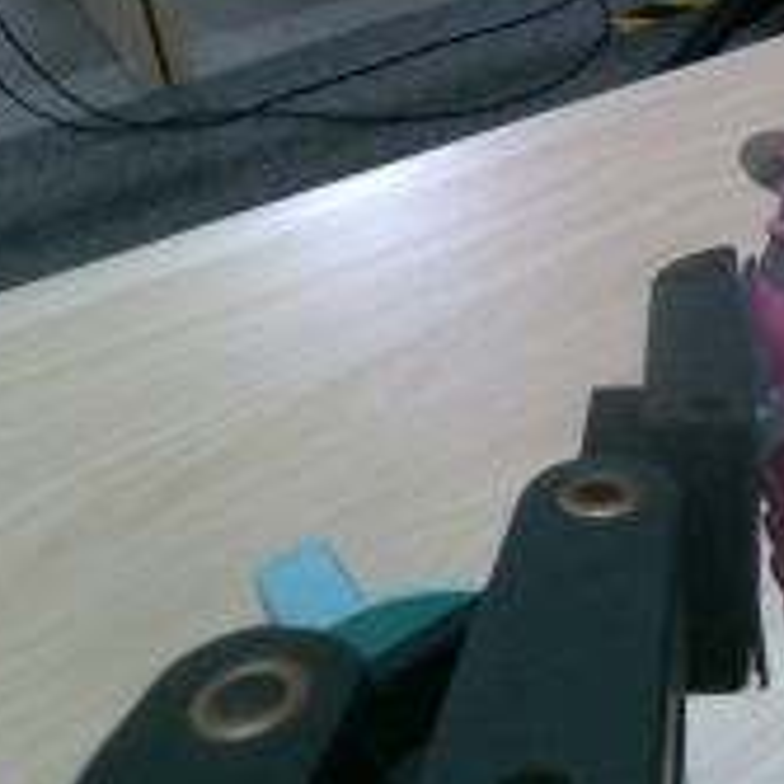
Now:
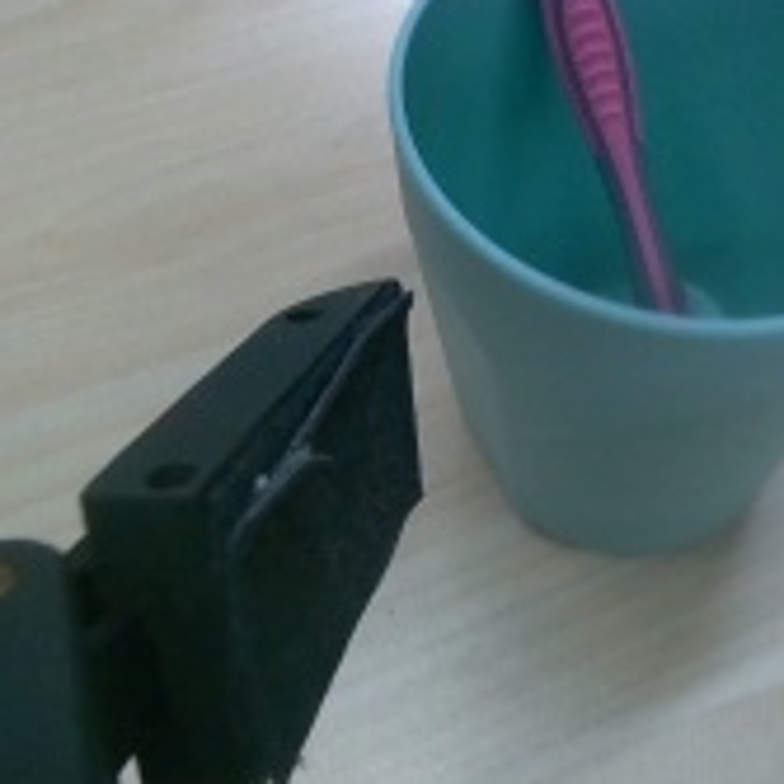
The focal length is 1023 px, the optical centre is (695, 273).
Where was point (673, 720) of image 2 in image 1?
out of view
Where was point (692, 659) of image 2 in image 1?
out of view
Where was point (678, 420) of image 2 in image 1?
out of view
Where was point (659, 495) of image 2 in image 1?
out of view
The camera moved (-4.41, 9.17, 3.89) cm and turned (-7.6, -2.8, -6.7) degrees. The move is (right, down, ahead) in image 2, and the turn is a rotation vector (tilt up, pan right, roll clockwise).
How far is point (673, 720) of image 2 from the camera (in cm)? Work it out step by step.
Match in image 1: out of view, so can't triangulate
Depth by eye ~ 19.6 cm
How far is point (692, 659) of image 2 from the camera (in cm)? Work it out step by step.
Match in image 1: out of view, so can't triangulate
Depth by eye ~ 20.3 cm
